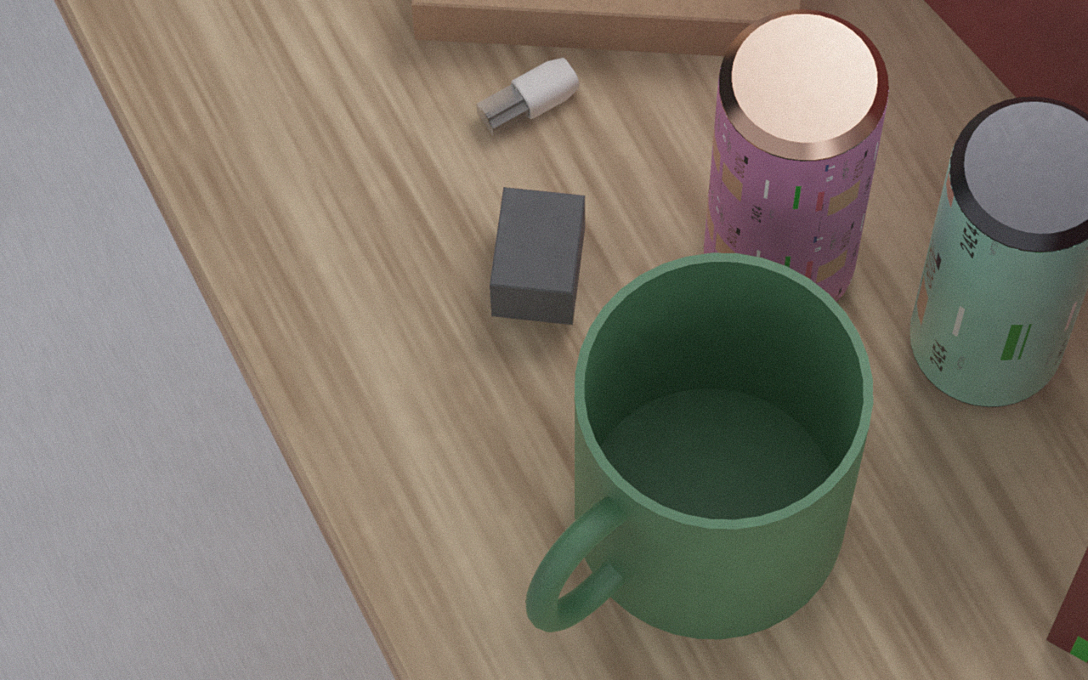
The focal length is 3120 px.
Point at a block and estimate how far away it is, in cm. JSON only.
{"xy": [537, 256], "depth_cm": 106.3}
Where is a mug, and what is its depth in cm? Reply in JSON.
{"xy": [711, 439], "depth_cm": 106.1}
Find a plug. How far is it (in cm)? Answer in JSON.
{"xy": [529, 96], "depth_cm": 110.4}
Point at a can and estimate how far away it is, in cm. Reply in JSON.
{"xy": [1005, 254], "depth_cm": 95.5}
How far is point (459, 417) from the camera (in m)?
1.069
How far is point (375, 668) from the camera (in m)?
2.011
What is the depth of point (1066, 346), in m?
1.056
